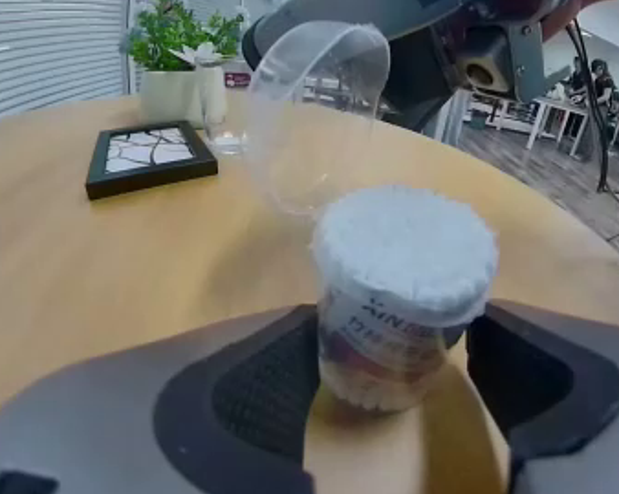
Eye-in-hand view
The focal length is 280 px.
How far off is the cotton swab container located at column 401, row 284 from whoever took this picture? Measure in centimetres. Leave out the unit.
6.8

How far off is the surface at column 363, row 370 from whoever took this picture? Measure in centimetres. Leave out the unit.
9.6

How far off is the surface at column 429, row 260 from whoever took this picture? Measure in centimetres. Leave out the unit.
7.2

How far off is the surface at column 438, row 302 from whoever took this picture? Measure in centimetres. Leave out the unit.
6.6

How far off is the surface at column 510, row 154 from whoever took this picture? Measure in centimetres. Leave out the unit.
248.0

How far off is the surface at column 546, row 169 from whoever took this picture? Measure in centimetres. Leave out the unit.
217.9

